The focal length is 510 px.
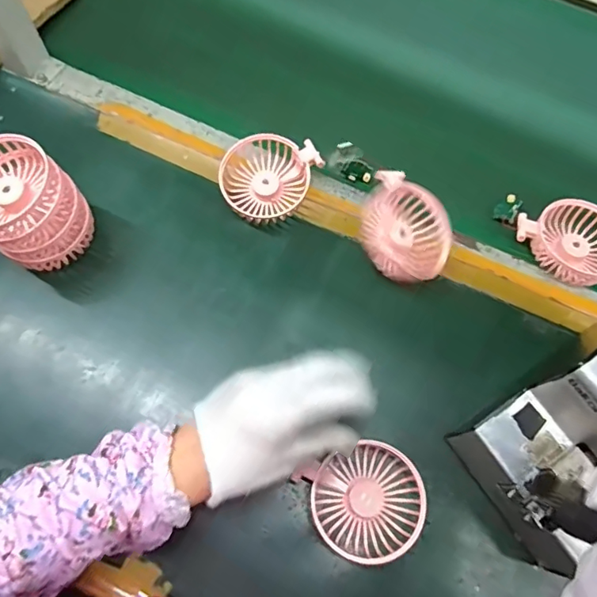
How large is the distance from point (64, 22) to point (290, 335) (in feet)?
1.59

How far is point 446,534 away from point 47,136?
562 mm

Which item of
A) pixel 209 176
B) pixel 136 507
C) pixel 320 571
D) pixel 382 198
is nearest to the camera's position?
pixel 136 507

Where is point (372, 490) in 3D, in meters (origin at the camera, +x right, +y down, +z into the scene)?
(0.061, 0.158, 0.417)

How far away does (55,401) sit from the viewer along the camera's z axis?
1.463 feet

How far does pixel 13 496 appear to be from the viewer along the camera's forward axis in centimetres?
33.6

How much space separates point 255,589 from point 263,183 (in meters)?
0.37

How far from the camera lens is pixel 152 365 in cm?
46.8

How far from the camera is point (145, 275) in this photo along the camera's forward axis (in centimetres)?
51.3

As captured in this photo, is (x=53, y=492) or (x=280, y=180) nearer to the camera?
(x=53, y=492)

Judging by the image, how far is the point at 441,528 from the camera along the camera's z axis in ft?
1.37

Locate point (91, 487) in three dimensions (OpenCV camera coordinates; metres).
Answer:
(-0.137, 0.125, 0.335)

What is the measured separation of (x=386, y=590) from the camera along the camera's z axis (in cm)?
40.4

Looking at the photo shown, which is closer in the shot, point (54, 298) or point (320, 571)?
point (320, 571)

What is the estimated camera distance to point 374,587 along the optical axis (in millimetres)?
405

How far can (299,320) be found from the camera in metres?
0.48

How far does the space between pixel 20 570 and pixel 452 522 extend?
0.32m

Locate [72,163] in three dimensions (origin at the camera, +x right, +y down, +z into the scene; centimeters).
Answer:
(-24.5, -14.6, 54.9)

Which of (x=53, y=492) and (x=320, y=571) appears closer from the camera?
(x=53, y=492)

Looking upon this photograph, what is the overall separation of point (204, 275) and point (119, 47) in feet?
1.05

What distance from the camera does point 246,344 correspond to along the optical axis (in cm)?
48.0

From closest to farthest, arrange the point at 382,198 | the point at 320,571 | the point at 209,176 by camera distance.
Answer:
the point at 320,571, the point at 382,198, the point at 209,176

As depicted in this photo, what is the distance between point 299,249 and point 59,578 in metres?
0.34
